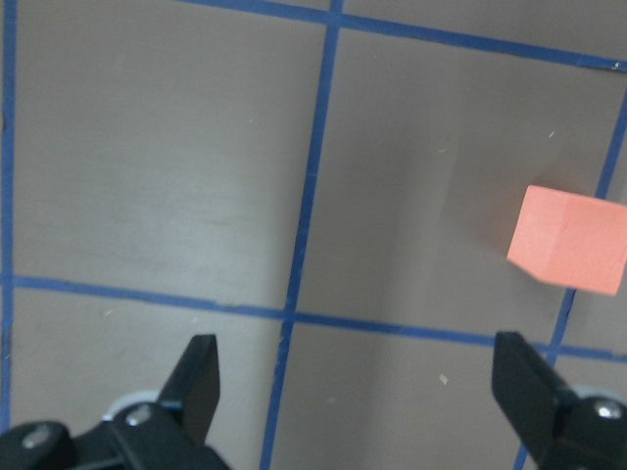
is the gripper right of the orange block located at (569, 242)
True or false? false
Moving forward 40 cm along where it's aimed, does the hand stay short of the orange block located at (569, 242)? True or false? false
